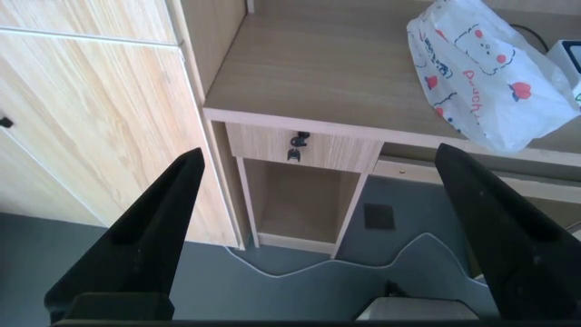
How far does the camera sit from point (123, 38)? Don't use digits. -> forty-two centimetres
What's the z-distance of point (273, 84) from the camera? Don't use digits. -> fifty-seven centimetres
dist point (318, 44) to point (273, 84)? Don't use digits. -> seventeen centimetres
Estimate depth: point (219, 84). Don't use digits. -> fifty-six centimetres
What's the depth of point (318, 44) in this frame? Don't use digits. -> sixty-six centimetres
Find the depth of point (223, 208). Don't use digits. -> eighty centimetres
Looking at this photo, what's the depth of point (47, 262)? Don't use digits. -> one hundred ten centimetres
